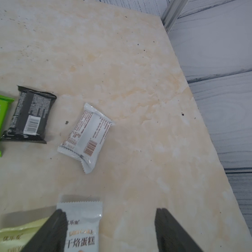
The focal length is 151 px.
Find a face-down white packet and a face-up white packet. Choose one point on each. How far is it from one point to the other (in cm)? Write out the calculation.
Face-down white packet: pixel (86, 137), depth: about 21.1 cm
Face-up white packet: pixel (86, 224), depth: about 17.0 cm
Difference in the image plane: about 8.9 cm
Depth difference = 21.1 - 17.0 = 4.1 cm
Total distance = sqrt(difference in the image plane^2 + depth difference^2) = sqrt(8.9^2 + 4.1^2) = 9.8 cm
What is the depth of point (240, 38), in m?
0.32
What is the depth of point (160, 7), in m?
0.43
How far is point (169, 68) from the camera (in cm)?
35.5
